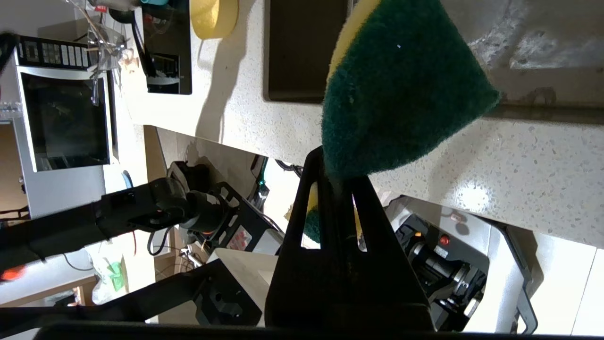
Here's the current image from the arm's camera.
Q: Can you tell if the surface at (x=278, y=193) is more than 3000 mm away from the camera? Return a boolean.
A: false
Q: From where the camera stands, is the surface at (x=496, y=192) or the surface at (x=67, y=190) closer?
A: the surface at (x=496, y=192)
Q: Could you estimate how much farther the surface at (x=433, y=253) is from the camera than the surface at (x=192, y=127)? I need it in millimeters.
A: around 232 mm
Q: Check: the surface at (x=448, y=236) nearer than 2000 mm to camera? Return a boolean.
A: true
